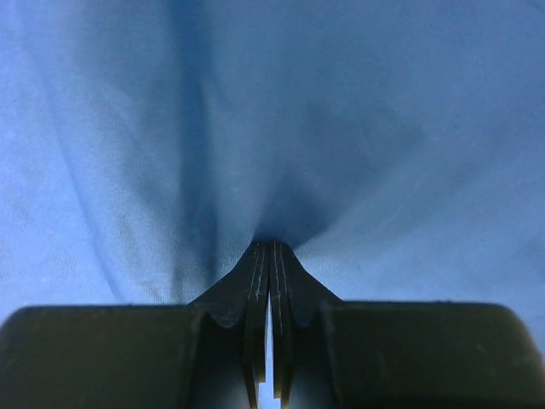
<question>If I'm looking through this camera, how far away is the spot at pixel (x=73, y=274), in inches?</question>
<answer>around 6.0 inches</answer>
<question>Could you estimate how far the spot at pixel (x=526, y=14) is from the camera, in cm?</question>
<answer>around 9.6 centimetres</answer>
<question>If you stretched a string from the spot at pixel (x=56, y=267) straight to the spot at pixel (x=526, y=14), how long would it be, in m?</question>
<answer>around 0.196 metres</answer>
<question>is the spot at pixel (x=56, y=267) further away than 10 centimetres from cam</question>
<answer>yes</answer>
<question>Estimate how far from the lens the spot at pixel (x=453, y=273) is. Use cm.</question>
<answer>around 16.5 centimetres</answer>
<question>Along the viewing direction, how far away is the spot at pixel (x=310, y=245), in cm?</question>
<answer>around 14.9 centimetres</answer>
